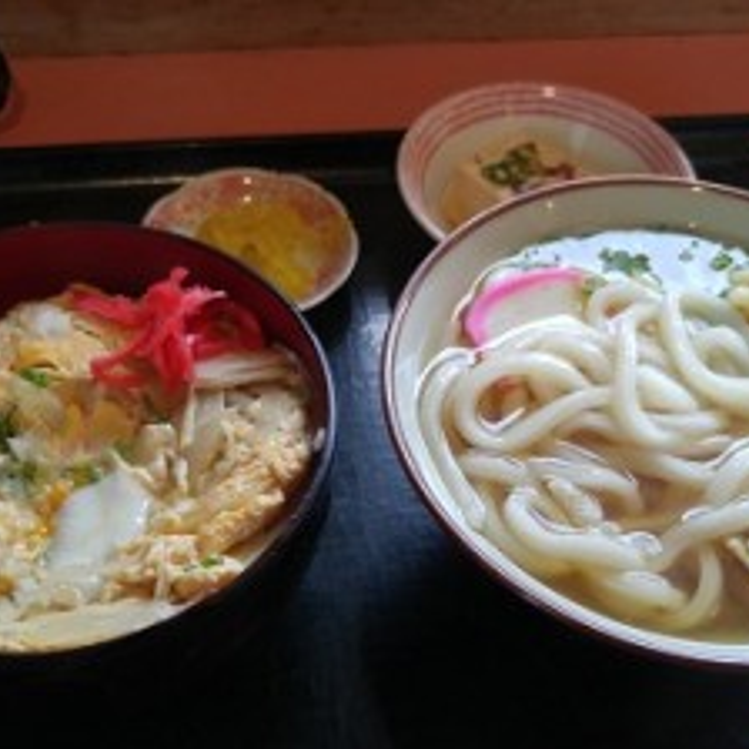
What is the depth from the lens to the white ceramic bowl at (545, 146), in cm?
49.3
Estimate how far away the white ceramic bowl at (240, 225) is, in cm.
44.7
